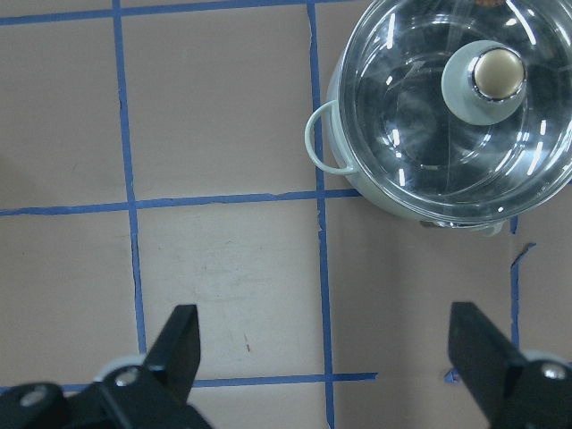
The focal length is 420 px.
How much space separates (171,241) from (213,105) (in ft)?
0.58

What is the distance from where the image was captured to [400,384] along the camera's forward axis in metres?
0.53

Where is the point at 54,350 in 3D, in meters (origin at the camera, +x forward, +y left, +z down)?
(0.535, 0.307, 0.177)

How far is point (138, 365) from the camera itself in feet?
0.35

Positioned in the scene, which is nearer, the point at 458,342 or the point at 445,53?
the point at 458,342

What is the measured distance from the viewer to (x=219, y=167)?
1.698 ft

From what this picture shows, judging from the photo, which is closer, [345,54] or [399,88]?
[345,54]

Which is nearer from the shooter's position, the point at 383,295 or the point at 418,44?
the point at 418,44

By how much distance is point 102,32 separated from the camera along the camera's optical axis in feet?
1.67

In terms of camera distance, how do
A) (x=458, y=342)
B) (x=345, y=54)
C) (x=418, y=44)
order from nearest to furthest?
(x=458, y=342)
(x=345, y=54)
(x=418, y=44)

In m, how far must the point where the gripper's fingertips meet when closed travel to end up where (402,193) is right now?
0.26

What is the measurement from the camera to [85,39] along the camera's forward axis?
510mm

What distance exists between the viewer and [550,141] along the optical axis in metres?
0.40

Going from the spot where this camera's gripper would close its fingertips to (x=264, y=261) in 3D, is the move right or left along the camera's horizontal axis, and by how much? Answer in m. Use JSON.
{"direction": "left", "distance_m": 0.047}

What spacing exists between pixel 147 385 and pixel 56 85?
52.9cm

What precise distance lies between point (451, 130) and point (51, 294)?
52.7 centimetres

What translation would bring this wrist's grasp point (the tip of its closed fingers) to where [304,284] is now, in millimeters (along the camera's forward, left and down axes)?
(366, -3, 52)

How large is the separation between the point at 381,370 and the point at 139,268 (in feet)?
1.09

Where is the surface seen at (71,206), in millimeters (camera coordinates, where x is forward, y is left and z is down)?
(522, 276, -9)

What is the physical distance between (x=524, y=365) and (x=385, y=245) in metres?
0.42

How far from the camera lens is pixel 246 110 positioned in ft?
1.68

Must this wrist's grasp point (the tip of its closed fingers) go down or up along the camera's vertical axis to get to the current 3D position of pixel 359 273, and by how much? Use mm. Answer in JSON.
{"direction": "down", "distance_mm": 38}

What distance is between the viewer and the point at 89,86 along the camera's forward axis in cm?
51.3

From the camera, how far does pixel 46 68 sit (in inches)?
20.21

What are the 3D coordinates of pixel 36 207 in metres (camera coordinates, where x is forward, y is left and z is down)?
(0.522, 0.322, -0.006)

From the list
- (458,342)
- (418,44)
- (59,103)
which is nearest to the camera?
(458,342)

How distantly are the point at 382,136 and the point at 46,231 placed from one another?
0.43 m
